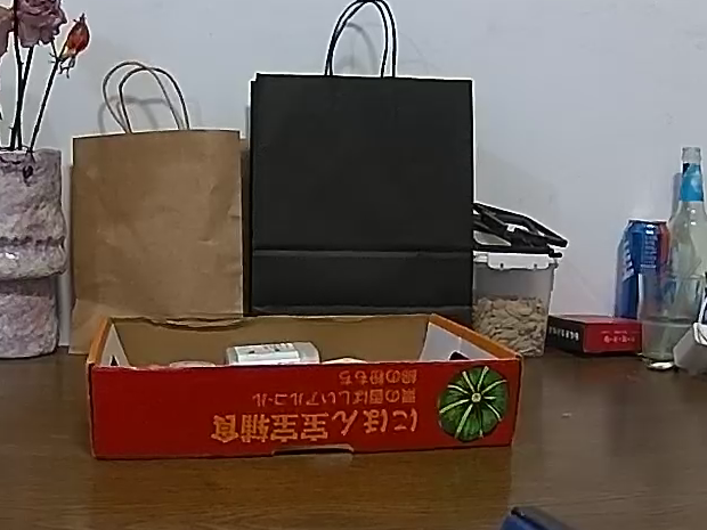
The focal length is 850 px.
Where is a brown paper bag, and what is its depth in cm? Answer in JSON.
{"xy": [154, 201], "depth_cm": 99.5}
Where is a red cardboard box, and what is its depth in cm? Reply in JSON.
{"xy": [427, 386], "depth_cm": 62.4}
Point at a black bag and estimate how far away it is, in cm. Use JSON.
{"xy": [363, 164], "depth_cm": 94.2}
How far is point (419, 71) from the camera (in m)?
1.031
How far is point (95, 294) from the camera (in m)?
1.014
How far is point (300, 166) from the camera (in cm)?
94.5
